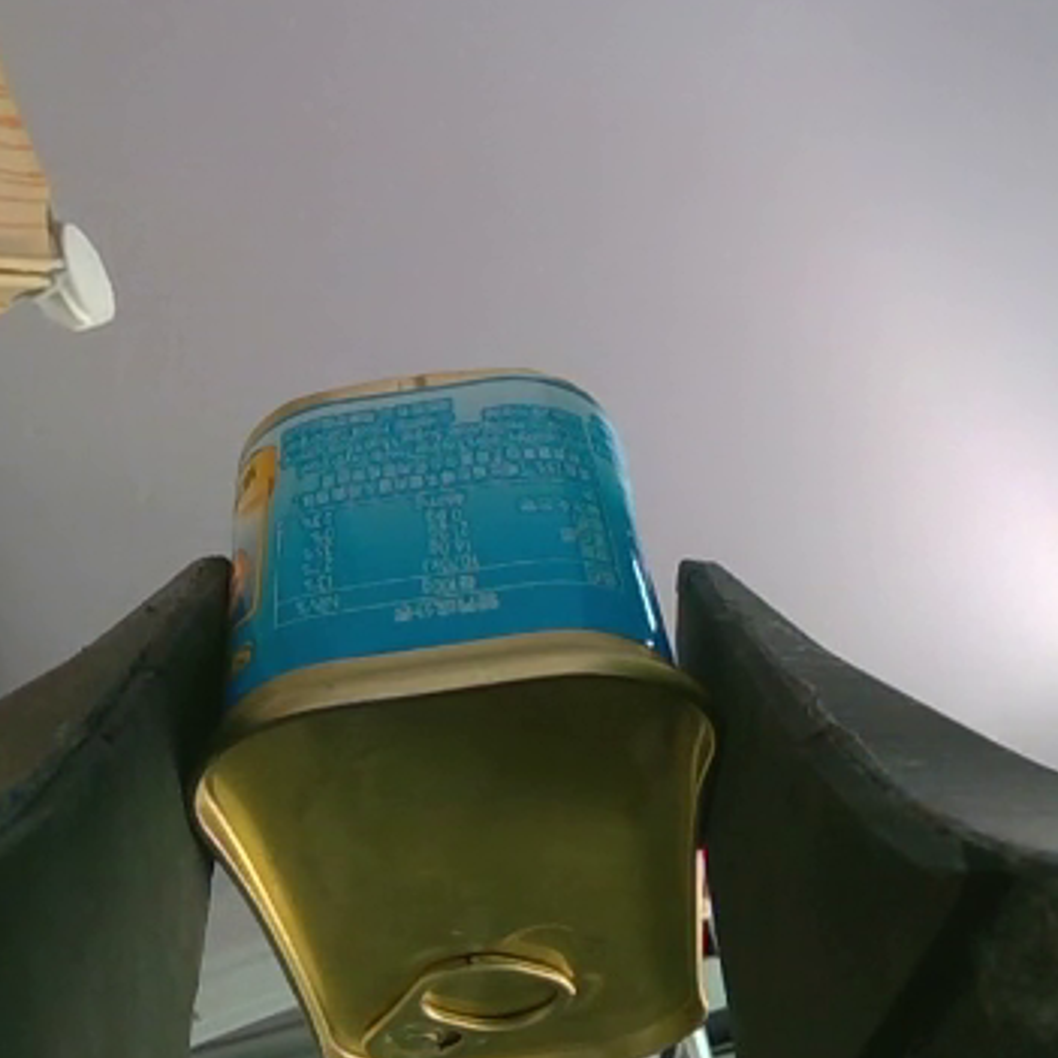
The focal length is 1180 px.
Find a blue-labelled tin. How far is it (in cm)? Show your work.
Location: (423, 513)
Edges: (237, 548), (630, 509)
Apparent size = sqrt((630 - 237)^2 + (548 - 509)^2) = 395 px
Actual size ≈ 4.4 cm
Depth = focal length * actual size / apparent size = 1180 * 4.4 / 395 = 13.1 cm
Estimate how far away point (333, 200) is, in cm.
79.1
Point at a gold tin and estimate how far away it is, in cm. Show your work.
Location: (450, 824)
Edges: (224, 729), (709, 729)
Apparent size = 709 - 224 = 485 px
Actual size ≈ 4.8 cm
Depth = focal length * actual size / apparent size = 1180 * 4.8 / 485 = 11.7 cm
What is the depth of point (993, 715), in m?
0.86
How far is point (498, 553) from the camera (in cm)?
12.2
